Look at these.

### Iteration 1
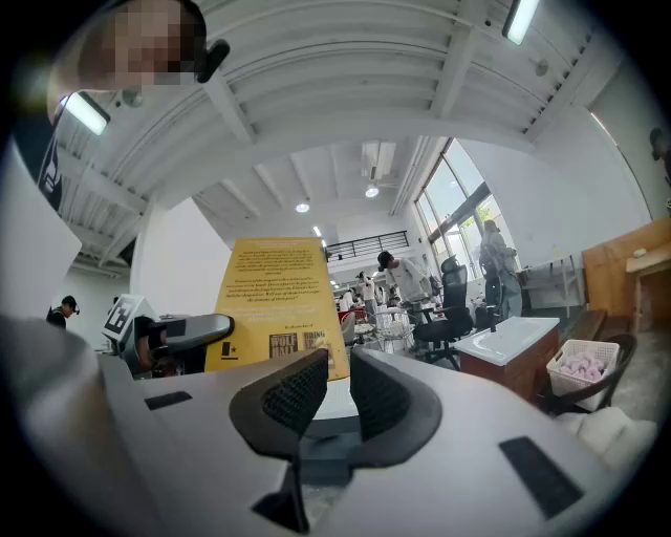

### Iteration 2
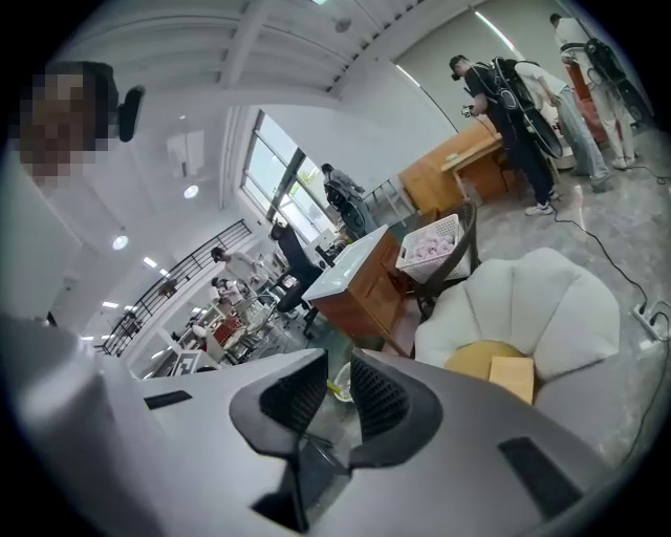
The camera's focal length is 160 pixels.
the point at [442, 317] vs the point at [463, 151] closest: The point at [442, 317].
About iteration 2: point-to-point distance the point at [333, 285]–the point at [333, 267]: 0.3 m.
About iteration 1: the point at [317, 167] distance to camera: 5.2 m.
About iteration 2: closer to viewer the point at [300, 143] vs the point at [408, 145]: The point at [408, 145].
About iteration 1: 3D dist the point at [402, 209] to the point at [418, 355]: 6.9 m.
